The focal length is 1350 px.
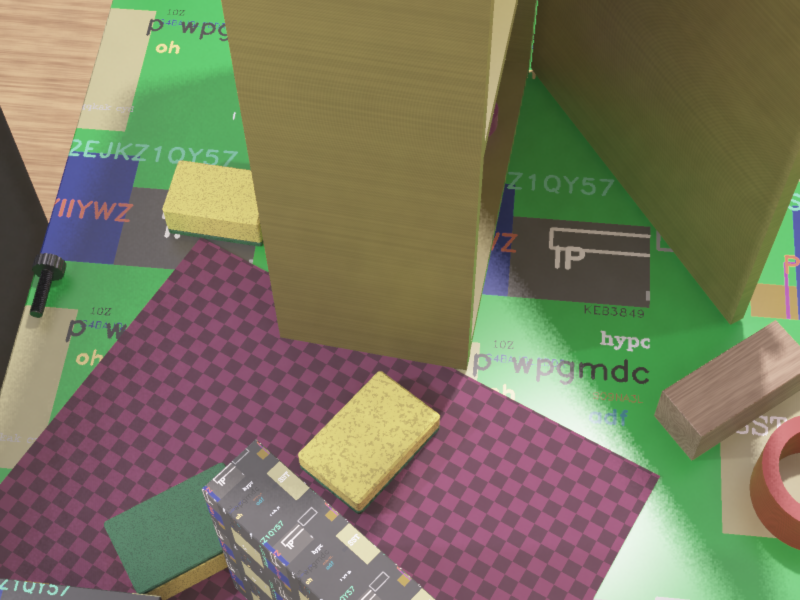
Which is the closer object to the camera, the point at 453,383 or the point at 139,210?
the point at 453,383

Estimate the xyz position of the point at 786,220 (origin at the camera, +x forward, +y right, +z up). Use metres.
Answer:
(1.253, 0.358, 0.074)

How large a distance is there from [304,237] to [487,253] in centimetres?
22.9

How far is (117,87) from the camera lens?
1345mm

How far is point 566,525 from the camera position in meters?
1.098

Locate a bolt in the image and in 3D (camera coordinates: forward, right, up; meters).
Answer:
(46, 274), at (1.208, -0.316, 0.023)

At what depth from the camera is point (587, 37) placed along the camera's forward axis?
120.4cm

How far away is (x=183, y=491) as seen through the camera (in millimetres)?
1077

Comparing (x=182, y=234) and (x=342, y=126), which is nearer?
(x=342, y=126)

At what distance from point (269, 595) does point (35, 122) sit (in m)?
1.416

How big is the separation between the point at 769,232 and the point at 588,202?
23.1 centimetres

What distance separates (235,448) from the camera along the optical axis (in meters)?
1.137

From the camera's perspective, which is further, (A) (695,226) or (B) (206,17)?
(B) (206,17)

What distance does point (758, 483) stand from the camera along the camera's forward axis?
108.5 centimetres

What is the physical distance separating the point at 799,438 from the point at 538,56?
1.485 ft

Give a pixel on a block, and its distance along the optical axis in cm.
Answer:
(731,390), 110.9 cm

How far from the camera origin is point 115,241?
124.9cm

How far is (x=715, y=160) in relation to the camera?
42.95 inches

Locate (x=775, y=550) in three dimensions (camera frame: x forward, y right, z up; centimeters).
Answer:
(108.7, 30.2, -20.1)
